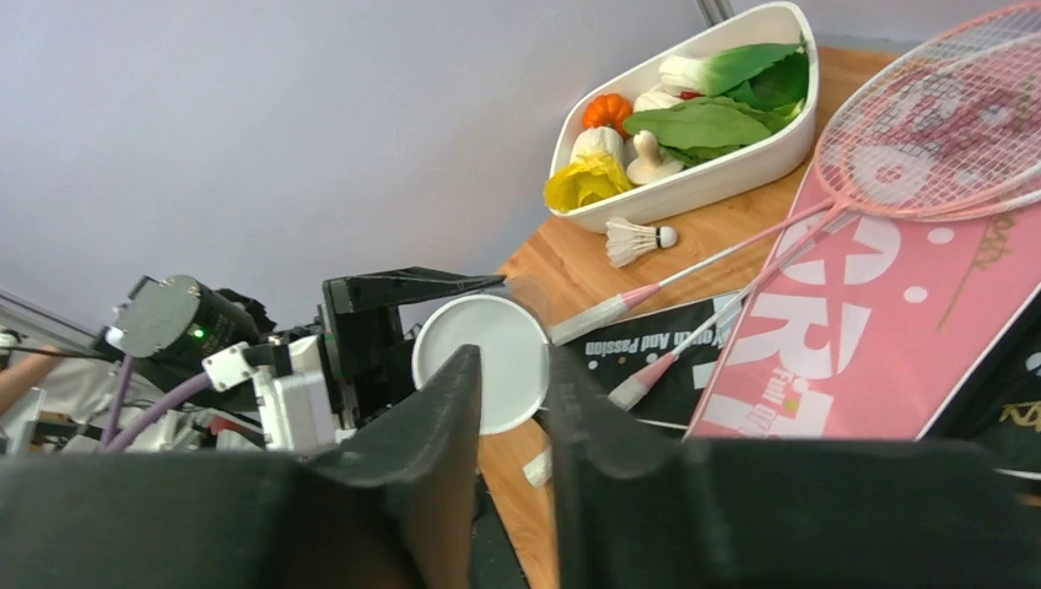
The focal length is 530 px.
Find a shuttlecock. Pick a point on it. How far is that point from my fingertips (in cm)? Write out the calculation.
Where the fingertips would meet: pixel (494, 355), depth ≈ 14.9 cm
Shuttlecock: pixel (634, 239), depth ≈ 66.6 cm
Forward = object depth - fingertip depth = 66.6 - 14.9 = 51.7 cm
Right of the fingertips ≈ 15.6 cm
Down from the fingertips ≈ -8.3 cm
Distance = √(forward² + right² + down²) = √(51.7² + 15.6² + (-8.3)²) = 54.6 cm
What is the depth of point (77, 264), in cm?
71.1
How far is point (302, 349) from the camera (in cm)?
30.0
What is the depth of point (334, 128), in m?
0.745
